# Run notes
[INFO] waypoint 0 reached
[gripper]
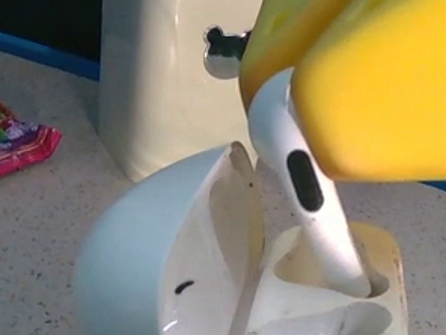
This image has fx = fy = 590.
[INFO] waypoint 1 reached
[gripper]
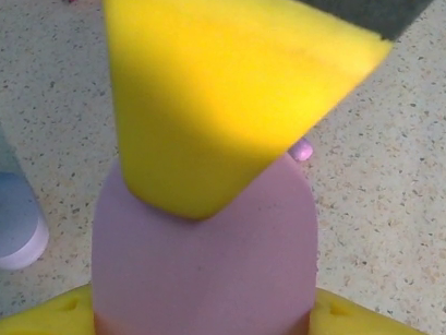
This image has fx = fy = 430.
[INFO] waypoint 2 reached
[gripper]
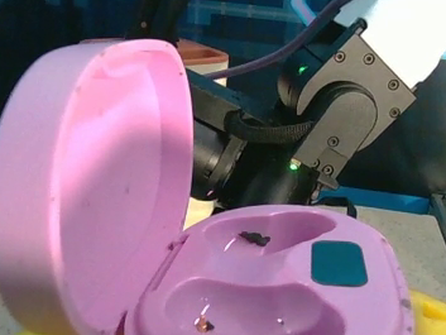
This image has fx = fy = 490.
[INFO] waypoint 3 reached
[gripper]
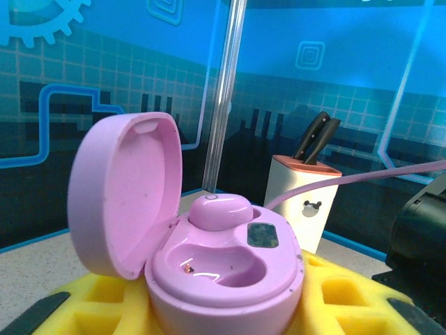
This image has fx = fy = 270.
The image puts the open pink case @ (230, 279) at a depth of 6.8cm.
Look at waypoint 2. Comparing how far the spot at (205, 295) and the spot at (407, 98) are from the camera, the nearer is the spot at (205, 295).
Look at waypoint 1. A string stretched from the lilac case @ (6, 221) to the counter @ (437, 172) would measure 25.9cm.
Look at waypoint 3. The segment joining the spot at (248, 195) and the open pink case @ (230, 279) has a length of 87.8cm.
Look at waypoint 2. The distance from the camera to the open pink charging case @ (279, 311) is 7.1cm.
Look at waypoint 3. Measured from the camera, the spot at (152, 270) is 6.6cm away.
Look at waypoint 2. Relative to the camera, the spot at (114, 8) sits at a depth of 70.9cm.
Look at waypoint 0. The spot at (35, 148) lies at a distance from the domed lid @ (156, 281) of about 45.2cm.
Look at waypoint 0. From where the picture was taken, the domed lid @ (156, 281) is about 5.8cm away.
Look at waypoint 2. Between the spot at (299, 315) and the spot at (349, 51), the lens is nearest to the spot at (299, 315).
